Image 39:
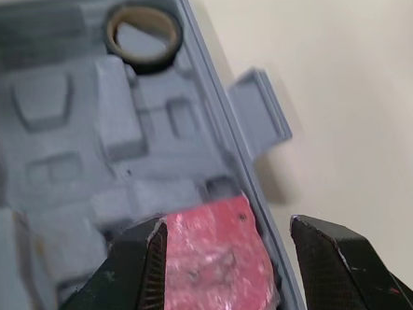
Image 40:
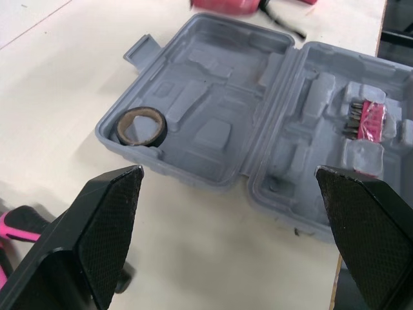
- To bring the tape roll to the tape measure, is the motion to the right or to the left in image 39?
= right
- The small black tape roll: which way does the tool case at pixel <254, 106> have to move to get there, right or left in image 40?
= left
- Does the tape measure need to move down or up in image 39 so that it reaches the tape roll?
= up
